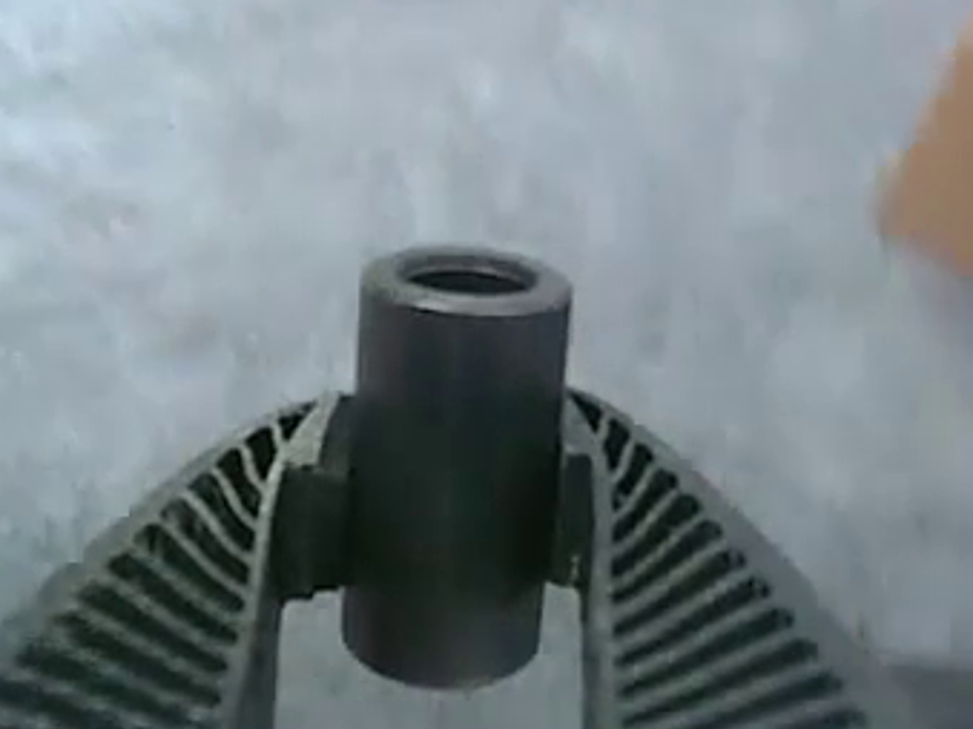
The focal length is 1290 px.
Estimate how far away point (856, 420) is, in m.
0.301
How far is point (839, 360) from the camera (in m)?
0.312
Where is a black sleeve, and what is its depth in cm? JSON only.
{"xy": [452, 497], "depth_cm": 11.5}
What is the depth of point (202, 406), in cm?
27.5
